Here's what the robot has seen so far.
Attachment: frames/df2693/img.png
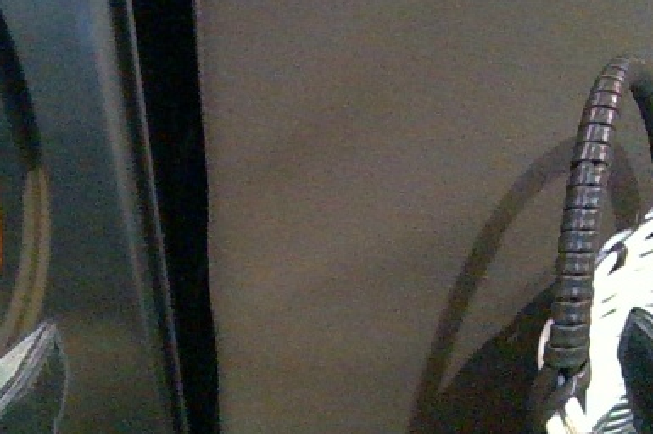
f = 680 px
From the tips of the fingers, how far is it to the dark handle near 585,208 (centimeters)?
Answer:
~13.3 centimetres
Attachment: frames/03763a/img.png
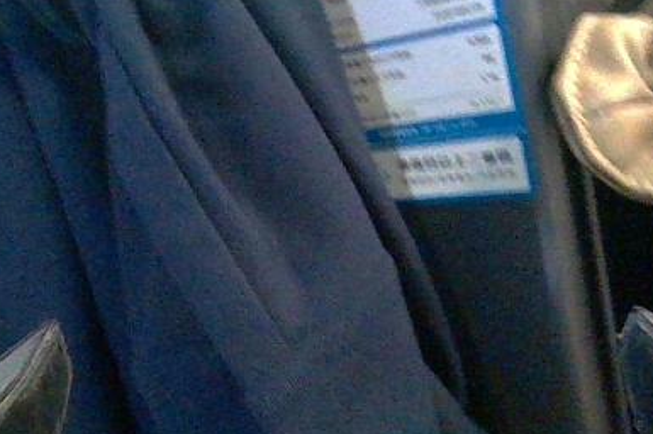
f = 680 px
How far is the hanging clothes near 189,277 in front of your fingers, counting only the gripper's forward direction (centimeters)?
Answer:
~4.9 centimetres
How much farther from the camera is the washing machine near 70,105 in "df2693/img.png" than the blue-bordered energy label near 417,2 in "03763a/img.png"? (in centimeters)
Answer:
7.4 centimetres
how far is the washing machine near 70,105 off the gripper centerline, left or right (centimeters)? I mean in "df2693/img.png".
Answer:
9.7 centimetres to the left
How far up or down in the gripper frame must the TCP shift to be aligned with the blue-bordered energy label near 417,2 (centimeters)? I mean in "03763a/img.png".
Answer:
0.9 centimetres up
